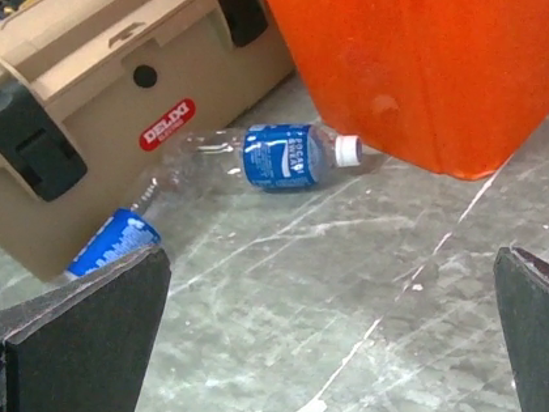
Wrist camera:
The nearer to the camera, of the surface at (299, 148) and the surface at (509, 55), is the surface at (509, 55).
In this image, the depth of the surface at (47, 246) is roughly 592 millimeters.
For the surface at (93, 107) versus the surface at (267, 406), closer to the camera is the surface at (267, 406).
